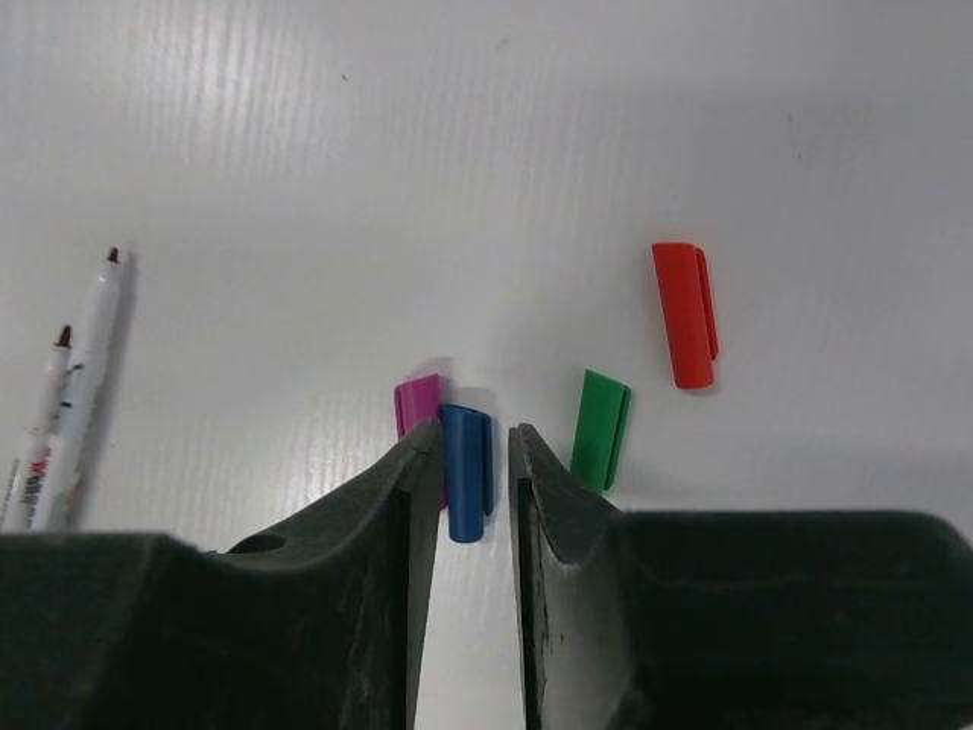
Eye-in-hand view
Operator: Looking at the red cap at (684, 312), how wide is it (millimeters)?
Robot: Approximately 15 mm.
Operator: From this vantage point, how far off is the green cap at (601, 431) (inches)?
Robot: It's about 6.8 in away.
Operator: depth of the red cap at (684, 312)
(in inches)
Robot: About 6.5 in.
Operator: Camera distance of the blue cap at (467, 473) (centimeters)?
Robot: Approximately 17.6 cm.
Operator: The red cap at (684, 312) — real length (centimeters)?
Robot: Best guess, 4.1 cm.
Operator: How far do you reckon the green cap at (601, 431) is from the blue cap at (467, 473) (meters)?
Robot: The distance is about 0.041 m.
